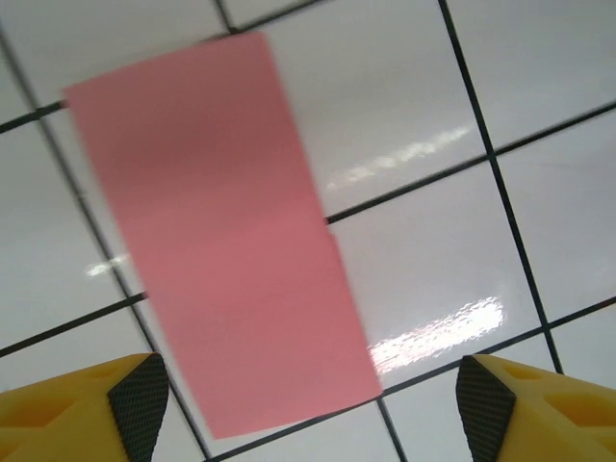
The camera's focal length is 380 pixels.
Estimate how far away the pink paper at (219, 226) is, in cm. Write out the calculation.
True size ≈ 19.9 cm
Opposite edges: (162, 57), (286, 423)
Size in pixels = √((286 - 162)² + (423 - 57)²) = 386 px
Distance = focal length × true size / size in pixels = 380 × 19.9 / 386 = 19.6 cm
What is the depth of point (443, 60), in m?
0.187
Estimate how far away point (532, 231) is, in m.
0.201
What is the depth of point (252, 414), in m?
0.207
